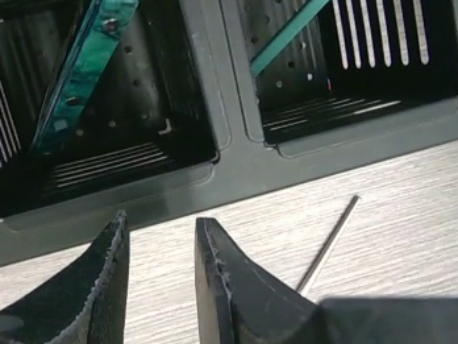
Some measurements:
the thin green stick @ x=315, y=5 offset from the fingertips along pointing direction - 4 in.
